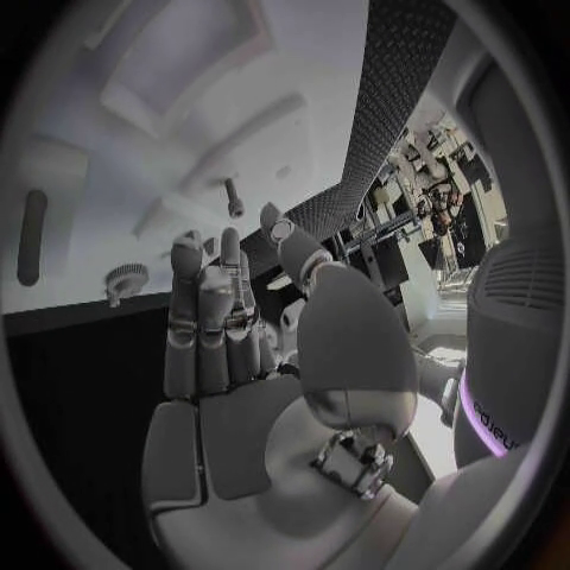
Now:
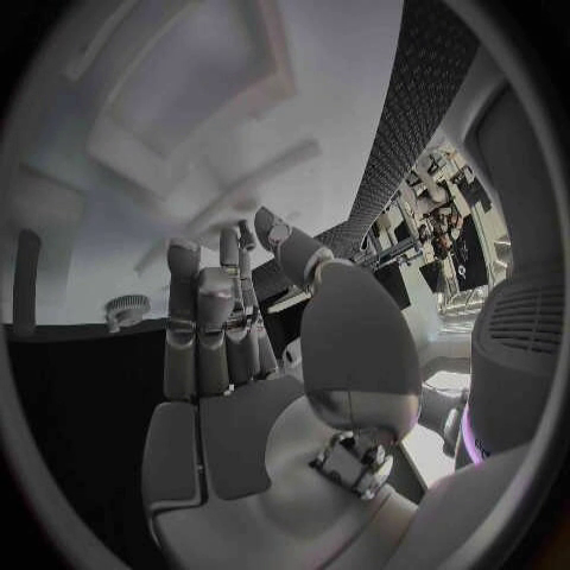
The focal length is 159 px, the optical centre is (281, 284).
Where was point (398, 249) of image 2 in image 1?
[396, 223]
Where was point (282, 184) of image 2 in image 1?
[269, 138]
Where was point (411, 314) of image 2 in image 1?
[409, 289]
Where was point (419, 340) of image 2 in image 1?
[418, 316]
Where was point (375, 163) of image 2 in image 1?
[363, 120]
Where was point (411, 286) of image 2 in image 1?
[410, 263]
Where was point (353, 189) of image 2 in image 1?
[342, 148]
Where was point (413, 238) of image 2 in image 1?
[412, 212]
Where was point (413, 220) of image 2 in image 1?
[412, 195]
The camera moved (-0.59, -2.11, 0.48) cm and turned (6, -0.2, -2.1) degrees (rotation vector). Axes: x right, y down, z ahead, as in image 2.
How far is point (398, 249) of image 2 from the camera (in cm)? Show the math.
Same point in image 1: (396, 223)
Lens distortion: too large to triangulate
Depth by eye ≈ 100.2 cm
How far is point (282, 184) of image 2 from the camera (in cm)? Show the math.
Same point in image 1: (269, 138)
Lens distortion: too large to triangulate
Depth by eye ≈ 10.9 cm
